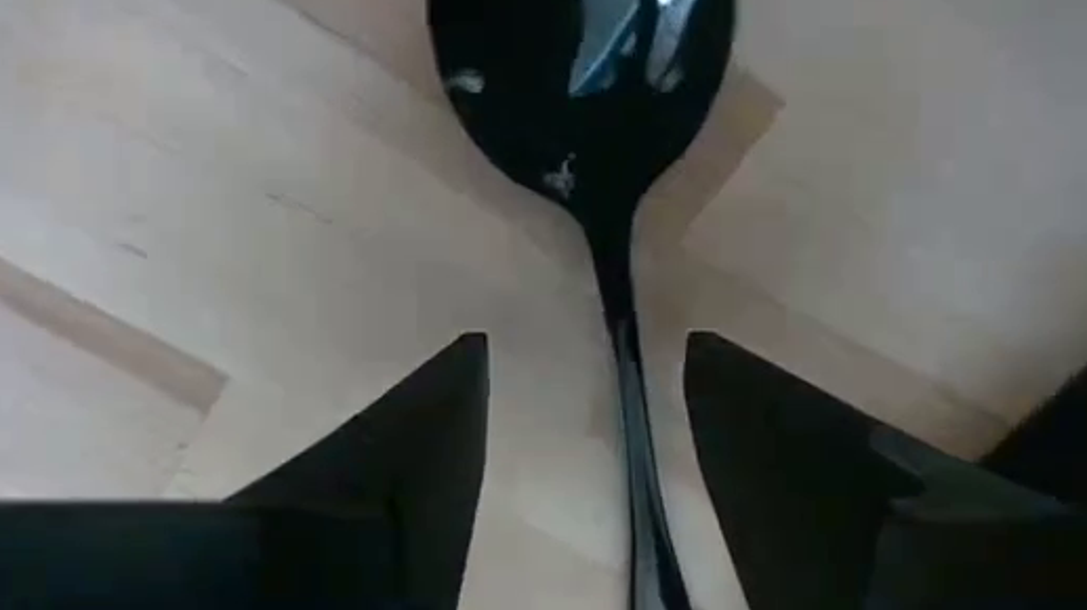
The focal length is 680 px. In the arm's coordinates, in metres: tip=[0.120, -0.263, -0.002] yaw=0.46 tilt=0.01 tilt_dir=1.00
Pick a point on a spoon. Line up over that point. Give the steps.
Spoon: pixel (583, 47)
Going straight down, the gripper lands at: (580, 337)
Offset right in the picture ≈ -0.002 m
Offset up in the picture ≈ 0.048 m
Picture right, in the arm's axes = (cos(yaw), sin(yaw)) = (cos(0.46), sin(0.46)) = (0.896, 0.444)
Picture up, in the arm's axes = (-sin(yaw), cos(yaw)) = (-0.444, 0.896)
Move = offset right × picture right + offset up × picture up = -0.002 × (0.896, 0.444) + 0.048 × (-0.444, 0.896) = (-0.023, 0.042) m
Target = tip + move = (0.120, -0.263) + (-0.023, 0.042) = (0.097, -0.221) m
Length of the move = √((-0.023)² + 0.042²) = 0.048 m
Lined up already (within 0.02 m)? 0.048 ≥ 0.02, so no
